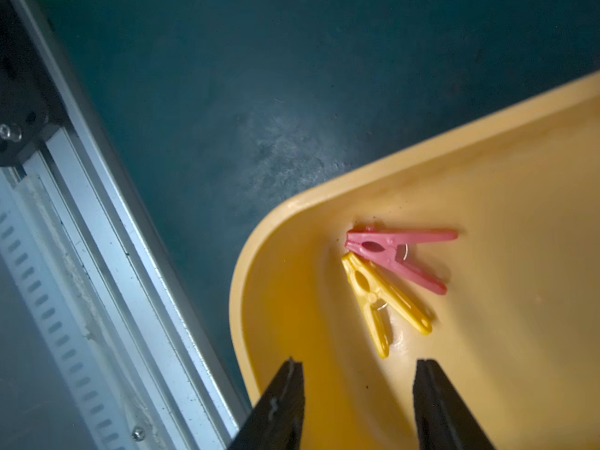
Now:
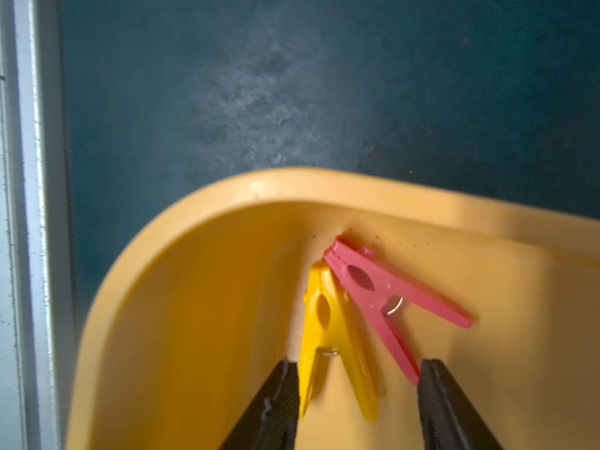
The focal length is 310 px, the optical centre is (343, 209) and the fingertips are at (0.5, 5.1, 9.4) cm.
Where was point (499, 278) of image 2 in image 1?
[464, 196]
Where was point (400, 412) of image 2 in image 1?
[449, 319]
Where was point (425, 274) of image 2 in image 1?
[415, 222]
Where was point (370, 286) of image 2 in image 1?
[381, 248]
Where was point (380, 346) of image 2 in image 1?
[410, 282]
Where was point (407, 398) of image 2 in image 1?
[447, 308]
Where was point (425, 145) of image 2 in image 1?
[373, 142]
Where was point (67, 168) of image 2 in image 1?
[182, 285]
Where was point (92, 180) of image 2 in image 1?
[198, 284]
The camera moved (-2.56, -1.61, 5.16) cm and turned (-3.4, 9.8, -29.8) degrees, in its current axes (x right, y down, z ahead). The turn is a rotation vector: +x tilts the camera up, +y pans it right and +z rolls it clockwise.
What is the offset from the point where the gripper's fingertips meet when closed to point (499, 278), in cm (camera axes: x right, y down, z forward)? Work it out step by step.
Same point in image 1: (464, 196)
Lens distortion: small
With the camera's turn undone = (464, 196) rotated by (3.4, -9.8, 29.8) degrees = (404, 225)
Disparity in x = 404 − 499 = -95 px
Pixels from centre = 404 − 343 = 61 px
Depth = (focal length × move right − pixels from centre × move ahead) / disparity = (310 × (-2.56) − 61 × 5.16) / (-95) = (-793.6 − 314.76) / (-95) = -1108.36 / (-95) = 11.7 cm
Right of the camera ≈ 5.9 cm
Down from the camera ≈ 2.4 cm
Offset = (right, down, depth) − fingertips = (5.9, 2.4, 11.7) − (0.5, 5.1, 9.4) = (5.4, -2.7, 2.3) cm
Between the fingers? no
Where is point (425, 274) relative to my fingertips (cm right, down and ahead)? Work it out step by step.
Same point in image 1: (415, 222)
Lens distortion: small
With the camera's turn undone = (415, 222) rotated by (3.4, -9.8, 29.8) degrees = (352, 224)
Disparity in x = 352 − 425 = -73 px
Pixels from centre = 352 − 343 = 9 px
Depth = (focal length × move right − pixels from centre × move ahead) / disparity = (310 × (-2.56) − 9 × 5.16) / (-73) = (-793.6 − 46.44) / (-73) = -840.04 / (-73) = 11.5 cm
Right of the camera = (x − centre x) × depth / focal length = (425 − 343) × 11.5 / 310 = 3.0 cm
Down from the camera = (y − centre y) × depth / focal length = (274 − 209) × 11.5 / 310 = 2.4 cm
Offset = (right, down, depth) − fingertips = (3.0, 2.4, 11.5) − (0.5, 5.1, 9.4) = (2.5, -2.7, 2.1) cm
Between the fingers? no
